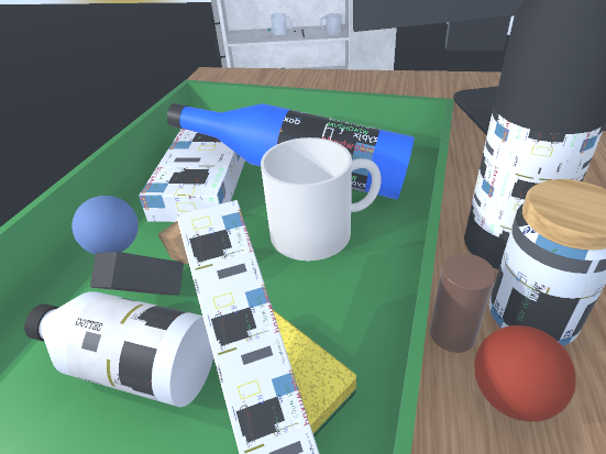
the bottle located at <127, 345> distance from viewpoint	33 centimeters.
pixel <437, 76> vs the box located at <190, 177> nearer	The box located at <190, 177>.
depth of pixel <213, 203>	52 centimeters.
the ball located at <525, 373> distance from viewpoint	30 centimeters.
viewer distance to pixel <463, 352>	39 centimeters.
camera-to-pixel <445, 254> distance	48 centimeters.
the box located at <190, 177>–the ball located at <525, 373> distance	40 centimeters.
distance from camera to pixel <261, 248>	50 centimeters.
